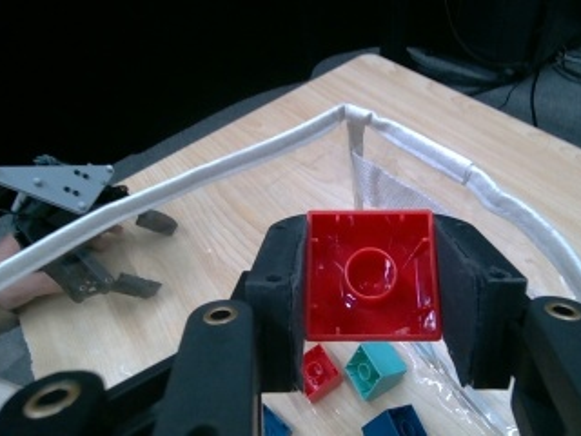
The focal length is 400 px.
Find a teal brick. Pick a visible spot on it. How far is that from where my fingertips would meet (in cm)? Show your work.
Where the fingertips would meet: pixel (366, 241), depth ≈ 11.2 cm
Teal brick: pixel (374, 369), depth ≈ 30.3 cm
Ahead = object depth − fingertip depth = 30.3 − 11.2 = 19.1 cm
Right of the fingertips ≈ 2.2 cm
Down from the fingertips ≈ 11.0 cm
Straight-line distance = √(ahead² + right² + down²) = √(19.1² + 2.2² + 11.0²) = 22.2 cm
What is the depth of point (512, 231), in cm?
40.1
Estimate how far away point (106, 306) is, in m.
0.395
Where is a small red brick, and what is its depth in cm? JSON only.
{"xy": [320, 373], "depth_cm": 30.8}
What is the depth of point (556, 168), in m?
0.451
